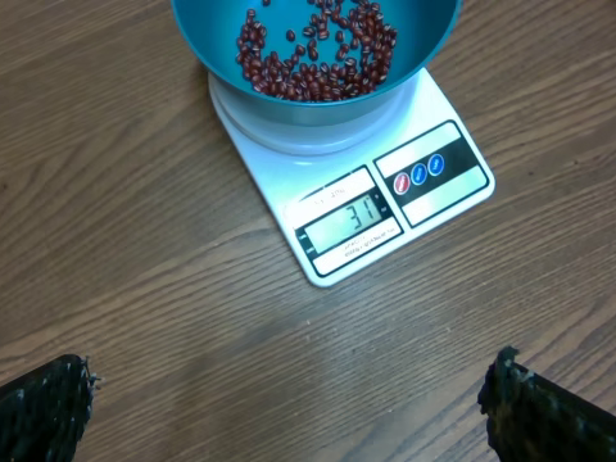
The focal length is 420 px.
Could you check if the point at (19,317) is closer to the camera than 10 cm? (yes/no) no
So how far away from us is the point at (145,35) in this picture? Roughly 34.6 cm from the viewpoint.
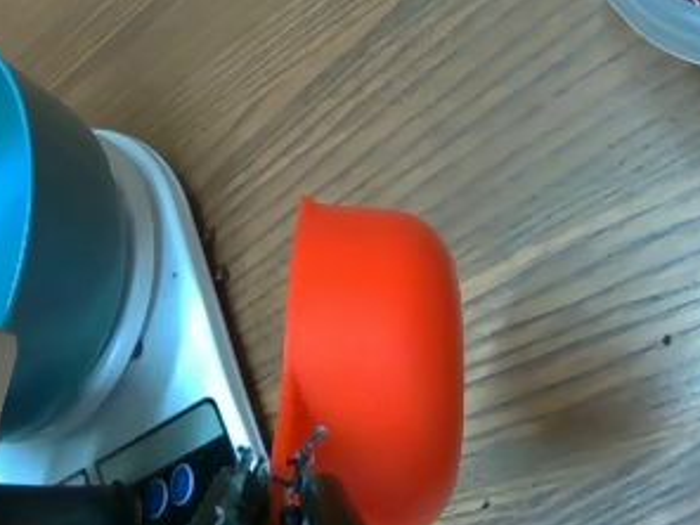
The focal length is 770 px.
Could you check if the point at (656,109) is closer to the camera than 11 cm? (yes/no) no
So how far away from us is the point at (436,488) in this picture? Roughly 12.3 cm from the viewpoint.
